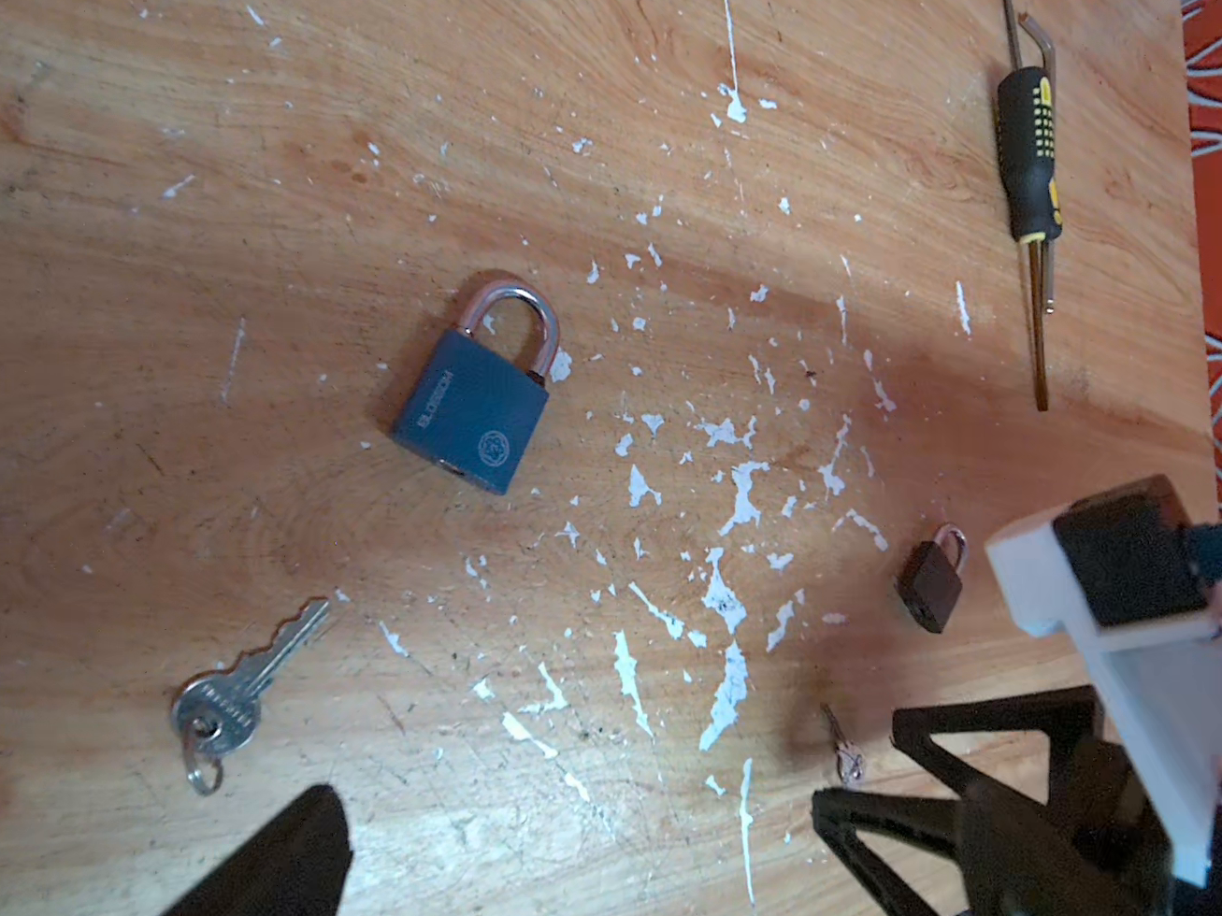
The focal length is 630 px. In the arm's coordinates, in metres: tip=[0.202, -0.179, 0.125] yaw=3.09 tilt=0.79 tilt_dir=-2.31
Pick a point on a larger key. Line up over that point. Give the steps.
Larger key: at (241, 684)
Spot straight below the gripper: (434, 677)
Error right in the picture ≈ -0.049 m
Error up in the picture ≈ 0.003 m
Picture right, in the arm's axes = (cos(yaw), sin(yaw)) = (cos(3.09), sin(3.09)) = (-0.999, 0.052)
Picture up, in the arm's axes = (-sin(yaw), cos(yaw)) = (-0.052, -0.999)
Move = error right × picture right + error up × picture up = -0.049 × (-0.999, 0.052) + 0.003 × (-0.052, -0.999) = (0.049, -0.006) m
Target = tip + move = (0.202, -0.179) + (0.049, -0.006) = (0.251, -0.185) m
Length of the move = √(0.049² + (-0.006)²) = 0.049 m
Lined up before moving (within 0.02 m)? 0.049 ≥ 0.02, so no
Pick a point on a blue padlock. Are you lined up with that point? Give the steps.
Blue padlock: at (475, 404)
Spot straight below the gripper: (434, 677)
Error right in the picture ≈ 0.005 m
Error up in the picture ≈ 0.076 m
Picture right, in the arm's axes = (cos(yaw), sin(yaw)) = (cos(3.09), sin(3.09)) = (-0.999, 0.052)
Picture up, in the arm's axes = (-sin(yaw), cos(yaw)) = (-0.052, -0.999)
Move = error right × picture right + error up × picture up = 0.005 × (-0.999, 0.052) + 0.076 × (-0.052, -0.999) = (-0.009, -0.076) m
Target = tip + move = (0.202, -0.179) + (-0.009, -0.076) = (0.193, -0.255) m
Length of the move = √((-0.009)² + (-0.076)²) = 0.077 m
Lined up (within 0.02 m)? 0.077 ≥ 0.02, so no
